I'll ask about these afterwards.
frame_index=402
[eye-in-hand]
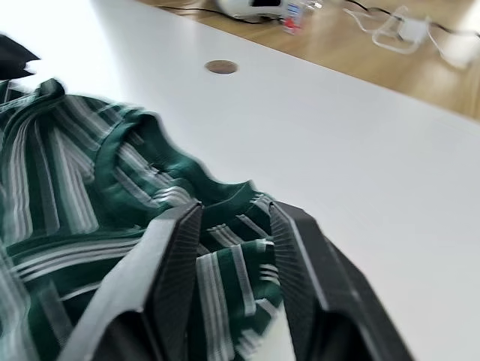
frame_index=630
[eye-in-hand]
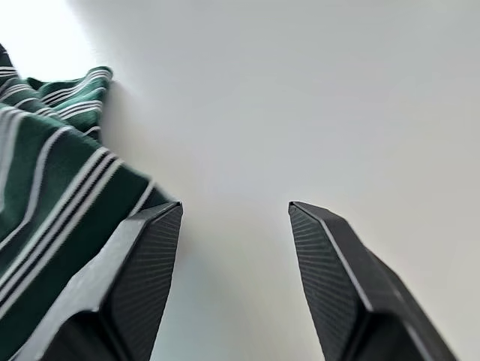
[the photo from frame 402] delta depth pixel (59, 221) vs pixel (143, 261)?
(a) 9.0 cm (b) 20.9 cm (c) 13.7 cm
(a) 9.0 cm
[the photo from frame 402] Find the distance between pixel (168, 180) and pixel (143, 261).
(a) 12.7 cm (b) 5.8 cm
(a) 12.7 cm
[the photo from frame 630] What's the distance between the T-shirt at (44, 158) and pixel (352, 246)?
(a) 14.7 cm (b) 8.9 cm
(a) 14.7 cm
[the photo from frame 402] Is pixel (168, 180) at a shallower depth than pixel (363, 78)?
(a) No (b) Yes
(b) Yes
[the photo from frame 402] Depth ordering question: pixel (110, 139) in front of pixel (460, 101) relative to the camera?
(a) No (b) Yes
(b) Yes
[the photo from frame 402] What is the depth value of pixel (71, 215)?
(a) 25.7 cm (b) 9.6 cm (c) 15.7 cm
(c) 15.7 cm
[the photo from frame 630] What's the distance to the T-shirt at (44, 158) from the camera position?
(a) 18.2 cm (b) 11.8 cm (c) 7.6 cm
(b) 11.8 cm
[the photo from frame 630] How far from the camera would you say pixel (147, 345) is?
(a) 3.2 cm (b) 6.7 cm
(b) 6.7 cm
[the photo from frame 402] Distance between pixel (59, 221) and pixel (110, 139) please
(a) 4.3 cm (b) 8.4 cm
(b) 8.4 cm
